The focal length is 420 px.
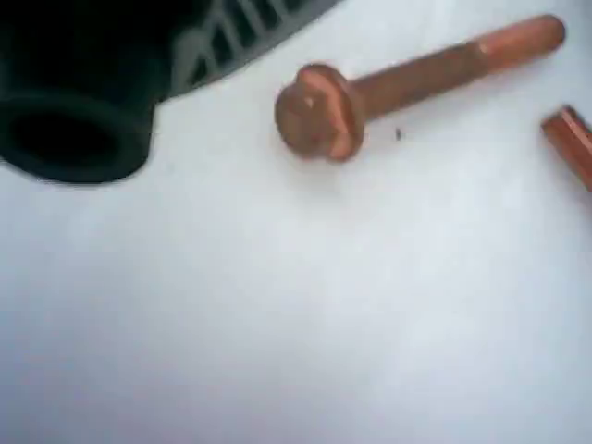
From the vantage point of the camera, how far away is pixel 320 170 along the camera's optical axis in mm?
188

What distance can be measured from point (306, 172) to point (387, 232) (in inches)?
1.80

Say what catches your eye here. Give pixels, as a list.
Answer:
- headed bolt (370, 93)

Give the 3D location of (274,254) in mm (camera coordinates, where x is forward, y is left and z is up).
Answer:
(194, 15, -15)

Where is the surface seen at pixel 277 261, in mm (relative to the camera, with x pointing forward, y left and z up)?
(194, 14, -18)

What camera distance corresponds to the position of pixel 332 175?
188mm

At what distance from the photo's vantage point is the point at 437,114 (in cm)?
18.0

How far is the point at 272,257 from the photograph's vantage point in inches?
7.63

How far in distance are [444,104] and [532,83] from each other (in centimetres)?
3.6

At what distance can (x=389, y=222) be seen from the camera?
18.9 cm

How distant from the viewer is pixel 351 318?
195 millimetres

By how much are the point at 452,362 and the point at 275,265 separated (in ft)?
0.308

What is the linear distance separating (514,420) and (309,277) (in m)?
0.117

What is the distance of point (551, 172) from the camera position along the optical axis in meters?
0.179

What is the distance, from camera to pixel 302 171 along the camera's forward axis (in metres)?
0.188
